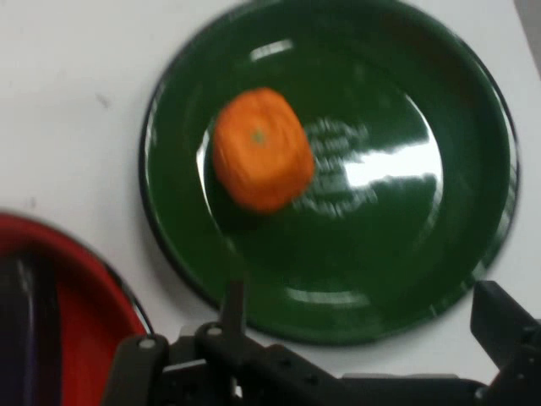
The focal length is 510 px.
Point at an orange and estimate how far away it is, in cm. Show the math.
Pixel: (261, 149)
Edges: (233, 99), (285, 204)
Span in pixels = √((285 − 233)² + (204 − 99)²) = 117 px
Physical span ≈ 6.9 cm
Depth = focal length × physical span / span in pixels = 510 × 6.9 / 117 = 30.1 cm
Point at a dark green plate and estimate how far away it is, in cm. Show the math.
Pixel: (406, 255)
Edges: (140, 172), (518, 172)
Span in pixels = 518 − 140 = 378 px
Physical span ≈ 22.8 cm
Depth = focal length × physical span / span in pixels = 510 × 22.8 / 378 = 30.8 cm
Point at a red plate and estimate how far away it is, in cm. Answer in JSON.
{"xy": [76, 287], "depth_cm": 29.3}
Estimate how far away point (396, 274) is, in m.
0.308
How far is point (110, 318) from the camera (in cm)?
28.6
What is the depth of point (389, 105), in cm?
34.2
